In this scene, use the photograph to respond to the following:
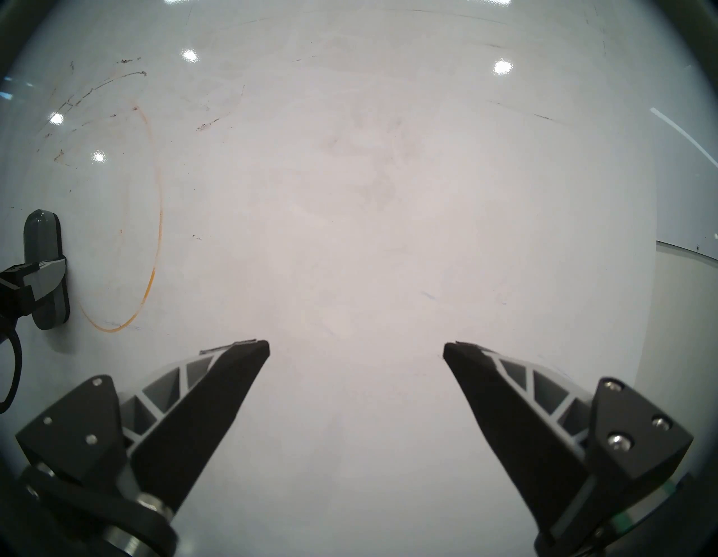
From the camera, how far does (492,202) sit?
211 mm

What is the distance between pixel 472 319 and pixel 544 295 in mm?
65

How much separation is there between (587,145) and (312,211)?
0.817 feet

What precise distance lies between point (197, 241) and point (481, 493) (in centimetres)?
34.7

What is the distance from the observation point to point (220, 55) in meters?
0.214

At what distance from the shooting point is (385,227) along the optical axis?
0.217 metres

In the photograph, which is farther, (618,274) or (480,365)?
(618,274)

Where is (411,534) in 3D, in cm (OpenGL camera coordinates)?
(5.6, -26.1, -22.7)

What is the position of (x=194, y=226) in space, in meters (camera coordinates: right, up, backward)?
(-0.138, 0.040, -0.223)

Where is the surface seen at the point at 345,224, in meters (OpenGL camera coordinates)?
(-0.008, 0.039, -0.218)

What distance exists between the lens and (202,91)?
0.217 m

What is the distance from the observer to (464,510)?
0.224 metres

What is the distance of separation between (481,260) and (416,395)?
123mm

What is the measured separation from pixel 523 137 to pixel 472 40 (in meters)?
0.099

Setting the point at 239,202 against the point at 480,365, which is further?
the point at 239,202

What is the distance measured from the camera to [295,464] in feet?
0.754

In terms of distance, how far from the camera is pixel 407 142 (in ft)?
0.697

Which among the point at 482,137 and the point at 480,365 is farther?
the point at 482,137

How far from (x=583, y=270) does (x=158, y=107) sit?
0.409 meters

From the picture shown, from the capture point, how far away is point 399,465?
0.739ft

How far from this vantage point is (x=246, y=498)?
0.234m
